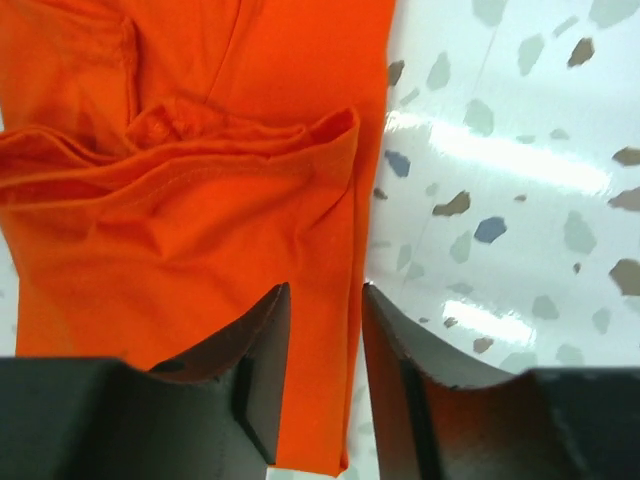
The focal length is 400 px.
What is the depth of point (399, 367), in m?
0.072
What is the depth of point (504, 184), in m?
0.190
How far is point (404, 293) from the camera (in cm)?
21.2
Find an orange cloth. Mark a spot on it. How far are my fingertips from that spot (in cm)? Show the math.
Where the fingertips would meet: pixel (324, 293), depth ≈ 14.9 cm
Orange cloth: pixel (156, 209), depth ≈ 19.5 cm
Forward = object depth - fingertip depth = 19.5 - 14.9 = 4.6 cm
Right of the fingertips ≈ -8.4 cm
Down from the fingertips ≈ -3.6 cm
Distance = sqrt(forward^2 + right^2 + down^2) = sqrt(4.6^2 + (-8.4)^2 + (-3.6)^2) = 10.2 cm
